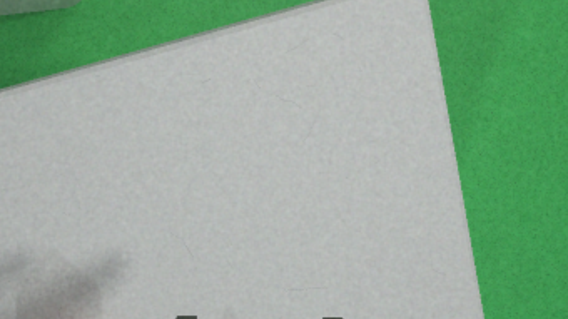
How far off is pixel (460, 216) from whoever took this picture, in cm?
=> approx. 26.0 centimeters
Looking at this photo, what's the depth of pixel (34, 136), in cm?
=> approx. 24.1 centimeters
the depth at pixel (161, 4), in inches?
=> approx. 41.2 inches
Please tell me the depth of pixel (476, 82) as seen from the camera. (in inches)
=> approx. 43.8 inches
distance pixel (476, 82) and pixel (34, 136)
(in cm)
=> approx. 96.5 centimeters
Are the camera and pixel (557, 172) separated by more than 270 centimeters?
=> nope
